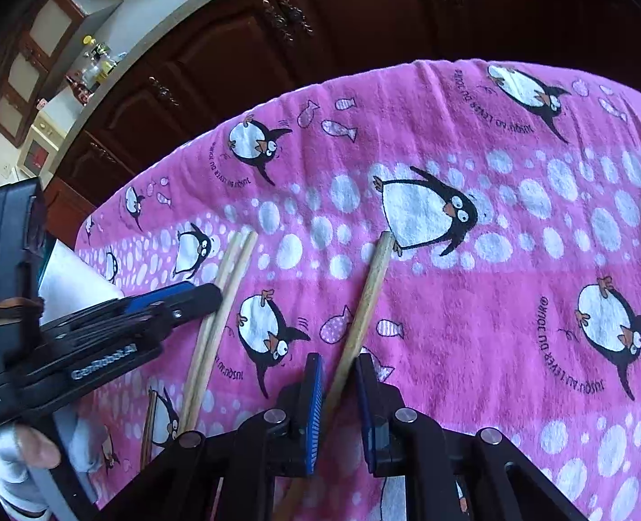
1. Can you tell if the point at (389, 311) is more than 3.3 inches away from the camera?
yes
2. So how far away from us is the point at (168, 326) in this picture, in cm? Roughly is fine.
approx. 13 centimetres
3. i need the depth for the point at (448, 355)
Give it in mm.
approx. 107 millimetres
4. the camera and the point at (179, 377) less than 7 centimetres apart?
no
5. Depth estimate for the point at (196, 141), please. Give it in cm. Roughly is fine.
approx. 22 centimetres
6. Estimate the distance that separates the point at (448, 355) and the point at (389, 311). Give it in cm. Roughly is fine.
approx. 4 centimetres
